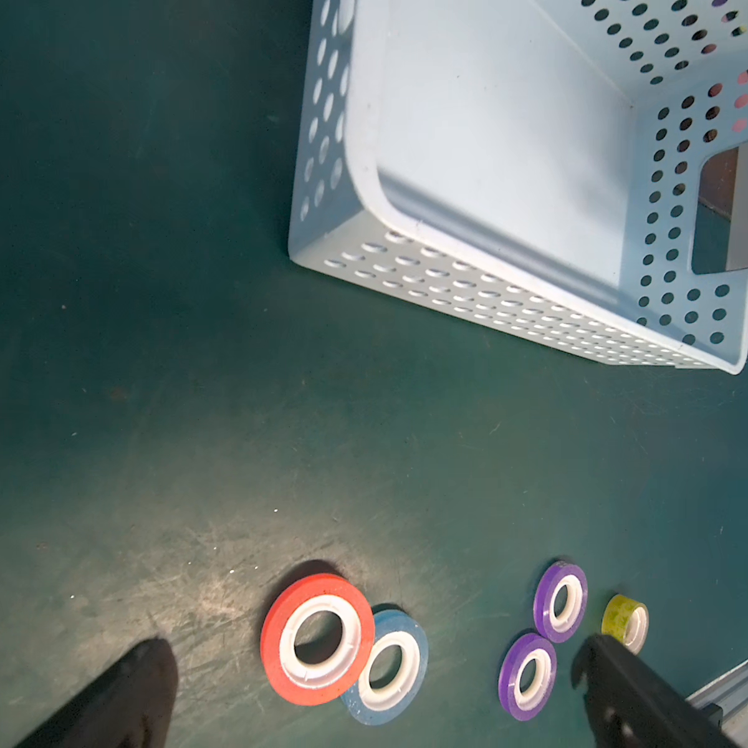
how much the gripper must go left-right, up-down and front-back for touching the blue tape roll @ (373, 707)? I need it in inches. Answer in a sentence. Answer: The TCP reaches the blue tape roll @ (373, 707) after a tool-frame translation of 0 in to the left, 6 in down and 3 in forward.
How far to the side of the end effector does the red tape roll @ (323, 593) lie? I need it in inches. Answer in a sentence. Answer: The horizontal offset in the image from the tool tip to the red tape roll @ (323, 593) is 1 in to the left.
